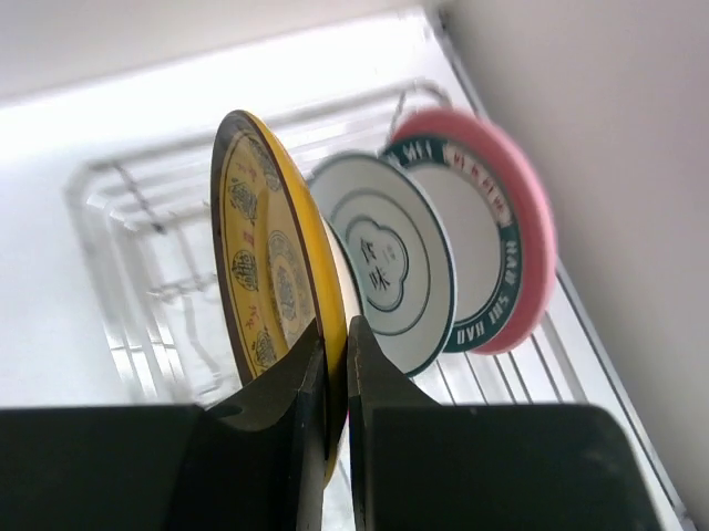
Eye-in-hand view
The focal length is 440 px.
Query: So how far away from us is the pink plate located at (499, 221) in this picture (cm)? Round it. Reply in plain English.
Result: Somewhere near 30 centimetres.
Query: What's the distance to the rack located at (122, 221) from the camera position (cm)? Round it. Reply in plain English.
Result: Around 40 centimetres.
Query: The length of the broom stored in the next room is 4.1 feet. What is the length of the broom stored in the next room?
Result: The broom is 4.1 feet long.
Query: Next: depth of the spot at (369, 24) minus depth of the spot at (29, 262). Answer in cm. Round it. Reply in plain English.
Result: About 13 centimetres further away.
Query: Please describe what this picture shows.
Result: A dark gripper holds a yellow patterned plate above a wire dish rack in which other plates are standing.
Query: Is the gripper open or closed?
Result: Closed on a plate
